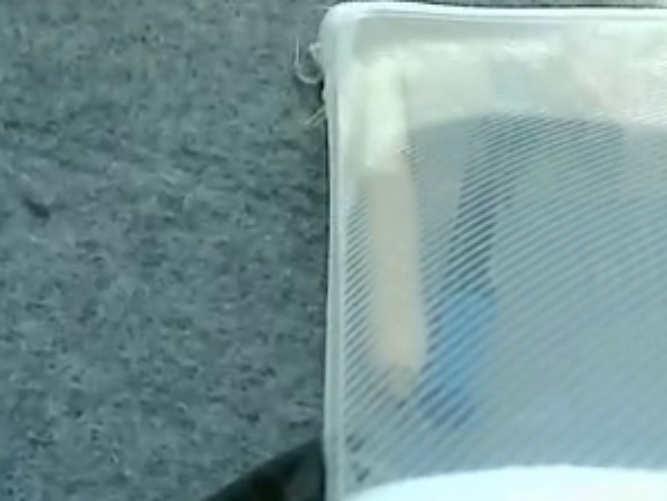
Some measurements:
Q1. Distance of the spot at pixel [403, 243] relative to the pouch at pixel [650, 302]? (in metres) Just the number.
A1. 0.059

Q2. What's the depth of the pouch at pixel [650, 302] in this frame? (in metres) Just the number.
A2. 0.233

Q3. Who's closer to the camera, the spot at pixel [645, 392] or the spot at pixel [243, 457]?
A3. spot at pixel [645, 392]

Q4. How far back from the lens is the spot at pixel [106, 297]? (in metres) Just the number.
A4. 0.275

Q5. In three-dimensional space, how far apart are the spot at pixel [140, 434] and the spot at pixel [156, 432]? (in metres) Just the number.
A5. 0.004

Q6. How far away from the viewer does the spot at pixel [416, 201] sit? (in metres) Just the number.
A6. 0.253

